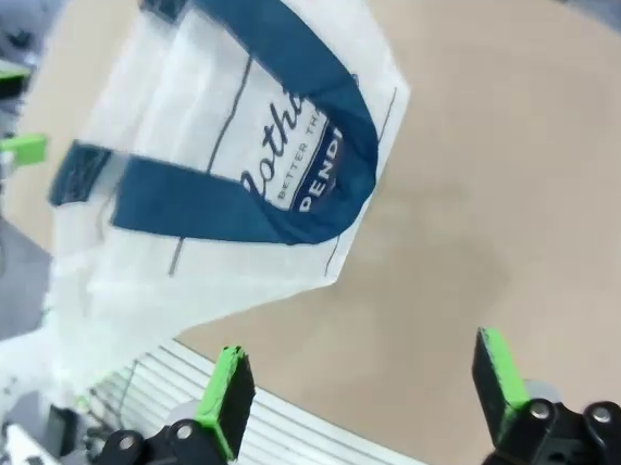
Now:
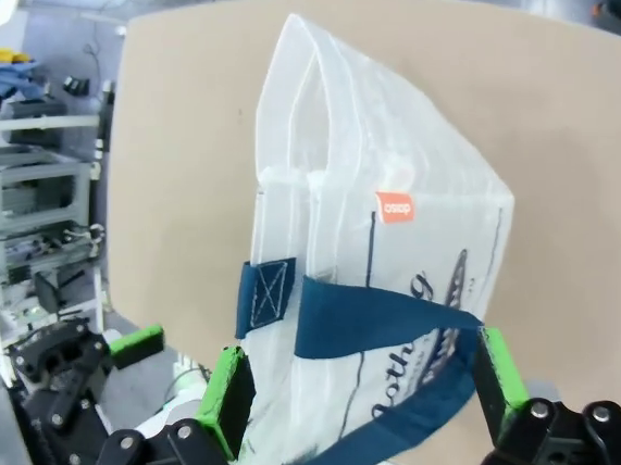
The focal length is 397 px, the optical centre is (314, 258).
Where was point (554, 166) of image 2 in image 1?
[460, 75]
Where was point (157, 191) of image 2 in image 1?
[89, 80]
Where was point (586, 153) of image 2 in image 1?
[491, 69]
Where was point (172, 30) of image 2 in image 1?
out of view
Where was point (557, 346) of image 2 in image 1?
[452, 234]
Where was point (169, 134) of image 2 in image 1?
[117, 30]
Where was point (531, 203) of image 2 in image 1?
[436, 102]
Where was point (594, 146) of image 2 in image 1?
[499, 65]
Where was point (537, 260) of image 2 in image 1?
[437, 150]
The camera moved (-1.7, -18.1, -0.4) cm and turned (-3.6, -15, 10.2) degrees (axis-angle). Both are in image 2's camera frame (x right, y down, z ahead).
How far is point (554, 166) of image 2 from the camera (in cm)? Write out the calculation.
Match in image 1: (460, 75)
Lens distortion: too large to triangulate
Estimated depth ≈ 35.0 cm
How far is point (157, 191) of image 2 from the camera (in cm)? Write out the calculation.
Match in image 1: (89, 80)
Lens distortion: too large to triangulate
Estimated depth ≈ 67.6 cm
